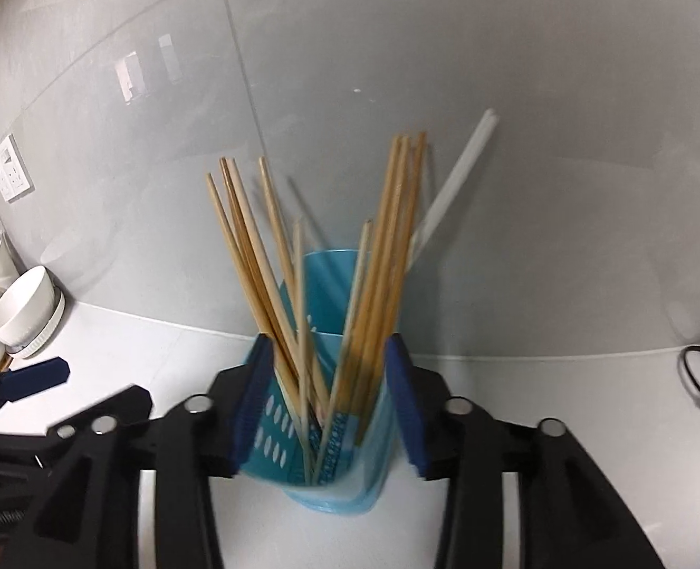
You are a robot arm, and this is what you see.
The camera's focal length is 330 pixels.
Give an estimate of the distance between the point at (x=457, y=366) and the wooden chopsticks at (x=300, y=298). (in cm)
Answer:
17.8cm
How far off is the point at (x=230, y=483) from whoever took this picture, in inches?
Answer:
8.9in
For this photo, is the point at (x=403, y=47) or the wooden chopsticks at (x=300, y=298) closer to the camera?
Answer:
the point at (x=403, y=47)
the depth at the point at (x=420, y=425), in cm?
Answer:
7.6cm
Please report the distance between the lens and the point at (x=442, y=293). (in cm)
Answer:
23.5cm
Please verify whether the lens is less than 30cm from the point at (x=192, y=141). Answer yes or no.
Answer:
yes
